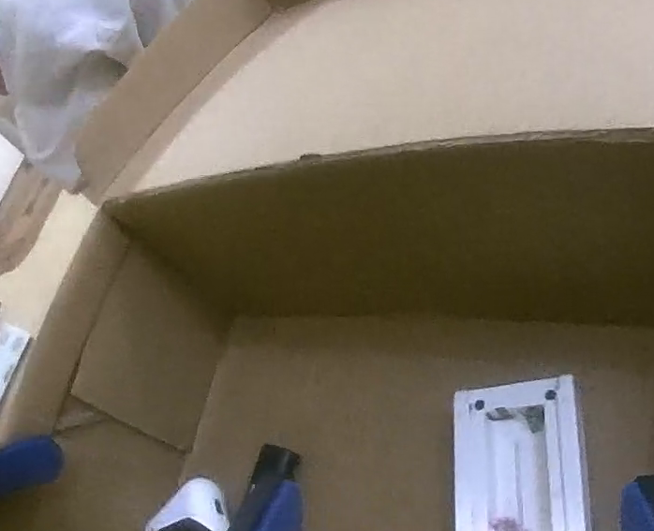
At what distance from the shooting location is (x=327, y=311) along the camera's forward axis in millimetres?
271

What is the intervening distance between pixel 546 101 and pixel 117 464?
230 millimetres

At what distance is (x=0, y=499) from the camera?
7.59 inches

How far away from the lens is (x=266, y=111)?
8.64 inches

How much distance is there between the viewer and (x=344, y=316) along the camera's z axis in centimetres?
27.0

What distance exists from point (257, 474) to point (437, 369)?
0.297ft

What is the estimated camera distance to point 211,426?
28.1 centimetres

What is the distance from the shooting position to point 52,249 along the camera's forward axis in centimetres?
179.3

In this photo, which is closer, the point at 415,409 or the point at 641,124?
the point at 641,124

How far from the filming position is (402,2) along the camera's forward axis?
24.7cm

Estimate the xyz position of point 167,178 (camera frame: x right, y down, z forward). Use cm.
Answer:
(-6.4, -3.5, 22.3)

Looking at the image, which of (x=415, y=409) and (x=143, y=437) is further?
(x=143, y=437)

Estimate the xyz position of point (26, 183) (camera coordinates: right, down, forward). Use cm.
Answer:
(-142.5, -41.3, 242.7)

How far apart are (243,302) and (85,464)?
0.11 metres

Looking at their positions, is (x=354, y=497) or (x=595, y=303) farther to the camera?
(x=354, y=497)

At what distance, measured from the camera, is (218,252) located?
246 mm

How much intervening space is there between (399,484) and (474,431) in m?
0.04

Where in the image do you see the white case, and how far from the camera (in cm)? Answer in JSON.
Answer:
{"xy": [194, 503], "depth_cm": 22.7}
